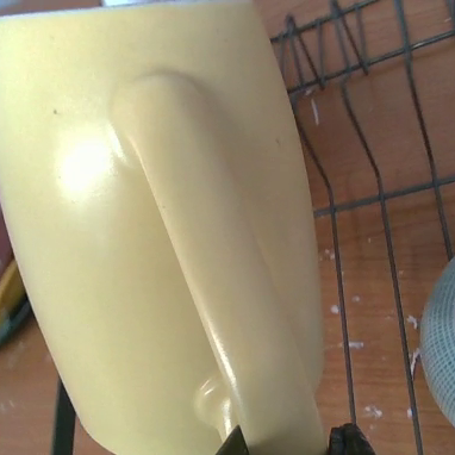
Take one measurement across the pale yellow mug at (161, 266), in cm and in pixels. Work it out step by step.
True size ≈ 6.5 cm
Edge pixels: (27, 286), (315, 245)
Size in the image = √((315 - 27)² + (286 - 245)²) = 291 px
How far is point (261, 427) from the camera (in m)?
0.073
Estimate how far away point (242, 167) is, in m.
0.092
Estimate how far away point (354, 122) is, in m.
0.310
